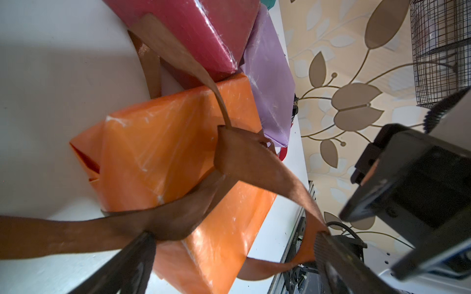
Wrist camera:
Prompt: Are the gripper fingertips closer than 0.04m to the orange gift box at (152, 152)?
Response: No

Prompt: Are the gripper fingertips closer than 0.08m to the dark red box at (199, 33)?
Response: No

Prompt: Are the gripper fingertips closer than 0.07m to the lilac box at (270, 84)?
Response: No

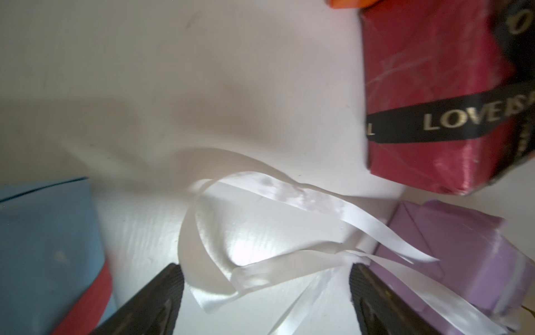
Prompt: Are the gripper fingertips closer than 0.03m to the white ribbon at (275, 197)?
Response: No

